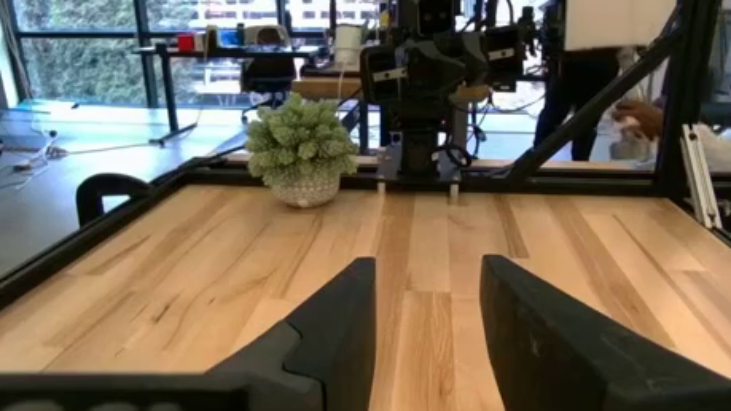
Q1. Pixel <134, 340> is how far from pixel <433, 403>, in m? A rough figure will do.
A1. 0.25 meters

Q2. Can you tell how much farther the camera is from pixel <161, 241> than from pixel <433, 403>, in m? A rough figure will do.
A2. 0.26 meters

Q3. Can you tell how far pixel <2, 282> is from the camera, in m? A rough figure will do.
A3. 0.49 meters

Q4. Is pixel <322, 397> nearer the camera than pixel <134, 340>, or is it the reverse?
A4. Pixel <322, 397>

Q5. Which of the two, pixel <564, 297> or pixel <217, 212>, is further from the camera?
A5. Pixel <217, 212>

